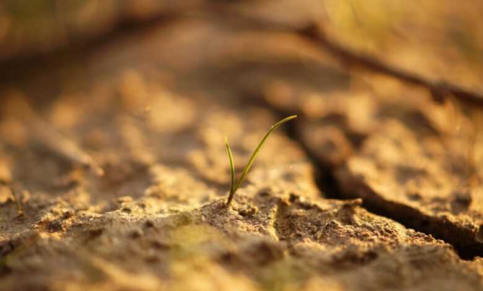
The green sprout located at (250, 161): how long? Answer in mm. Around 29 mm.
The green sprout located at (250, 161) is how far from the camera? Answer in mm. Around 153 mm.
